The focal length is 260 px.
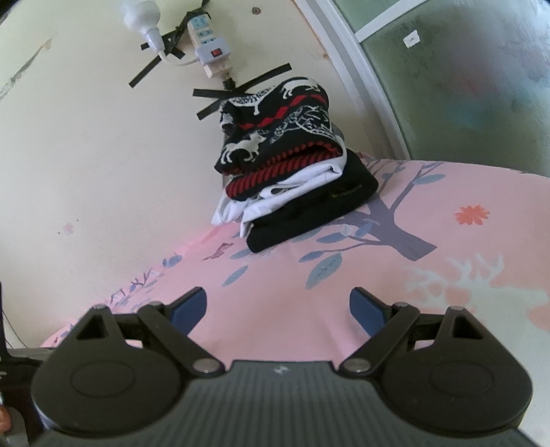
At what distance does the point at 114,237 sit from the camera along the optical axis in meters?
0.488

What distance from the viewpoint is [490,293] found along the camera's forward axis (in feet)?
0.357

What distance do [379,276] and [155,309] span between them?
0.494ft

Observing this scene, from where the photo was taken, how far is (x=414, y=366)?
2.08 inches

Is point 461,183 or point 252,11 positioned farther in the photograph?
point 252,11

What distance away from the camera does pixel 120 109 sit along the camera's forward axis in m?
0.421

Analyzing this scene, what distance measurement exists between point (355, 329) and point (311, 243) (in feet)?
0.455

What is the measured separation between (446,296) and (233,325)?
0.168 metres

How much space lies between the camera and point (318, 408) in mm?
44

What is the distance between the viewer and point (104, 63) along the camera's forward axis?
0.375m

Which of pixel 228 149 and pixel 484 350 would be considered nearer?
pixel 484 350

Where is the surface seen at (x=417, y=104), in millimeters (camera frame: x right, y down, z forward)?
(240, -226, 369)

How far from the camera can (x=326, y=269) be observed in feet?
0.720

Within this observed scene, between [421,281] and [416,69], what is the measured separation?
1.197 feet

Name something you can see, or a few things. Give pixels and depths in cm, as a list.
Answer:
- black folded garment (309, 213): 31.0 cm
- white power strip (208, 45): 37.6 cm
- white folded garment (292, 193): 30.4 cm

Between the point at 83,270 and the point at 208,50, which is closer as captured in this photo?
the point at 208,50

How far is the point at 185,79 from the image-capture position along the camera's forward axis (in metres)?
0.441

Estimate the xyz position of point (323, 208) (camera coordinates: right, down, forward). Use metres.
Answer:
(0.049, -0.027, 0.305)
